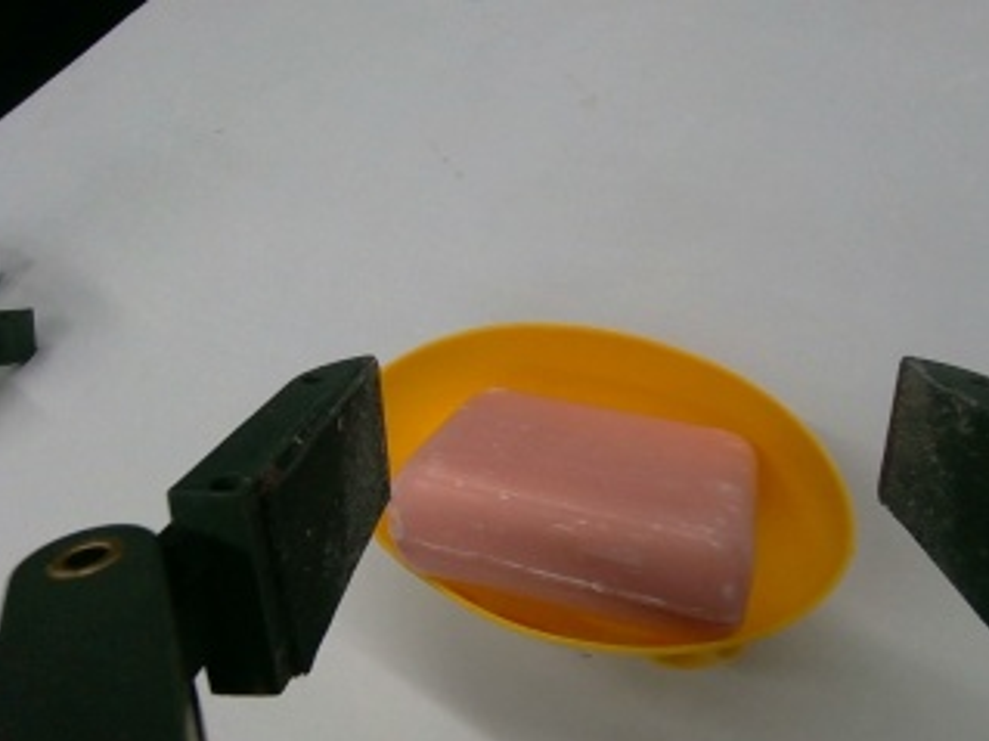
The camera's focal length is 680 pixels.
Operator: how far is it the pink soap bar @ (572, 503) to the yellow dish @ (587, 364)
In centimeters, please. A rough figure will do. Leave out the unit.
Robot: 6
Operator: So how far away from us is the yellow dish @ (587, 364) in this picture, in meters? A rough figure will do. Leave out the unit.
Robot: 0.18
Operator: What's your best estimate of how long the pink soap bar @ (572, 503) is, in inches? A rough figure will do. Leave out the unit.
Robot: 3
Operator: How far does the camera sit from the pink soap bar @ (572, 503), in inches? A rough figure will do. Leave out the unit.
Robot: 5
